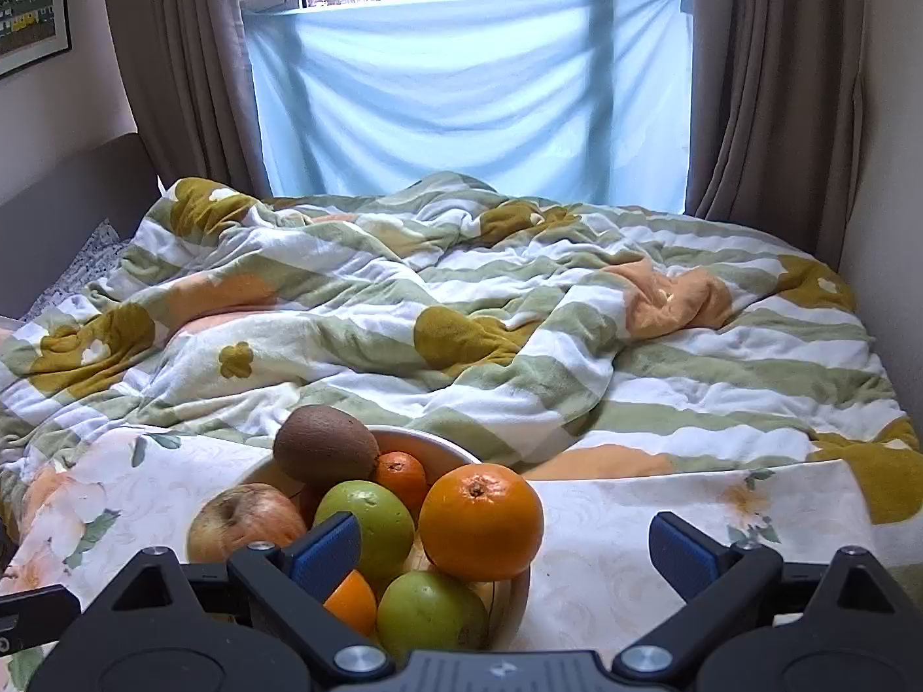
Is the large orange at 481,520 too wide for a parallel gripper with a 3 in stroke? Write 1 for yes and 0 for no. 0
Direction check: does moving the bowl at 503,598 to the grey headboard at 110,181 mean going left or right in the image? Left.
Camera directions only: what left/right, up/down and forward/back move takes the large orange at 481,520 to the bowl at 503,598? 0.4 in right, 1.6 in down, 0.4 in forward.
